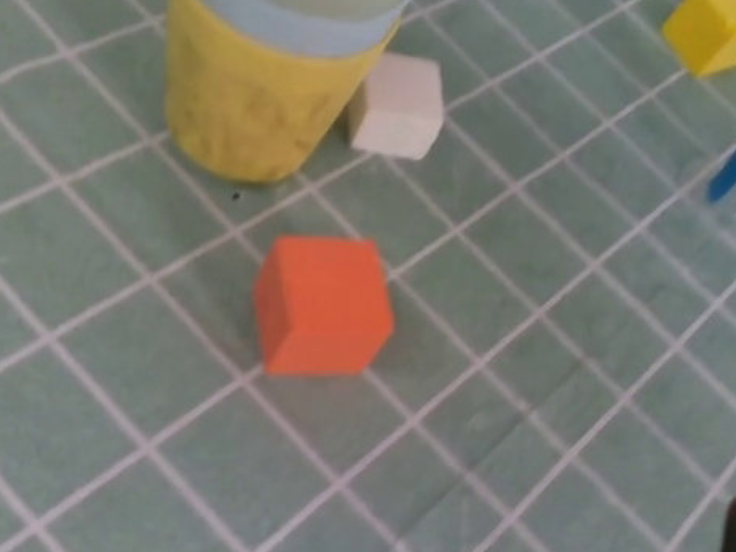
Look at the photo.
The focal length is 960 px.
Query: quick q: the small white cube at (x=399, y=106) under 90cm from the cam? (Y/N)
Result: Y
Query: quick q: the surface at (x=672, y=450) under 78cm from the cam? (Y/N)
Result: Y
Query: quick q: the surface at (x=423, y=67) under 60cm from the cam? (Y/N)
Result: Y
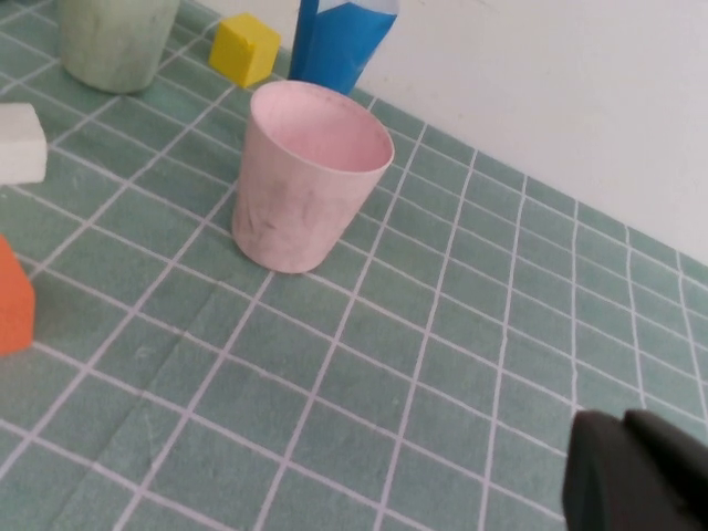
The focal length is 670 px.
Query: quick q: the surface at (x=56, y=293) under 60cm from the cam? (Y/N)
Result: Y
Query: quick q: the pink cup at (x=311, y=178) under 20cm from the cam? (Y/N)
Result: N
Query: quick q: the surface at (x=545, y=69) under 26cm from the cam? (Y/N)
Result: N
